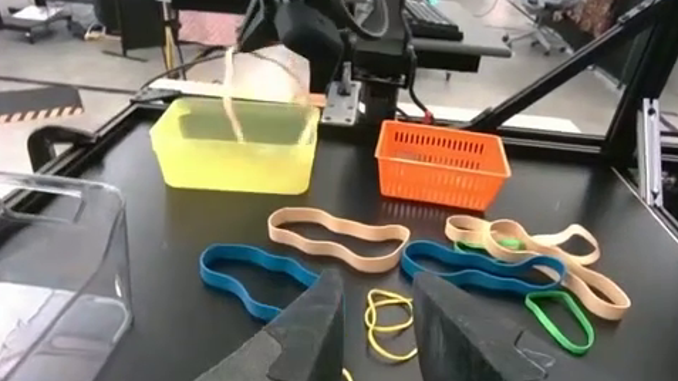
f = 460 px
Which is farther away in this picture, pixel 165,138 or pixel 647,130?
Pixel 647,130.
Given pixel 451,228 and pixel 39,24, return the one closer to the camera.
Pixel 451,228.
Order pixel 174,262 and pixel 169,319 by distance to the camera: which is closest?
Pixel 169,319.
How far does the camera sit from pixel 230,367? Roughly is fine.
Roughly 6 centimetres.
